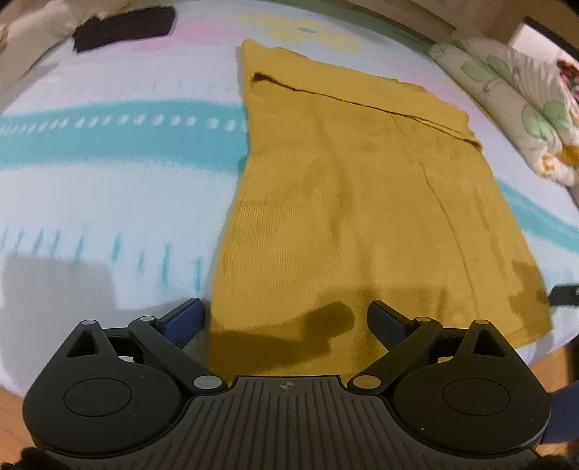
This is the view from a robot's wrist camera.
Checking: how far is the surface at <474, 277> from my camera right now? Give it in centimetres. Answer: Approximately 20.9 cm.
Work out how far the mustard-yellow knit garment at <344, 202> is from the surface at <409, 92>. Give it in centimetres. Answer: Approximately 33.2 cm.
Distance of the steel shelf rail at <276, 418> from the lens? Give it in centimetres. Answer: Can't see any steel shelf rail.
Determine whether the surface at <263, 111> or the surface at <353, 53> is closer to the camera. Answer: The surface at <263, 111>.
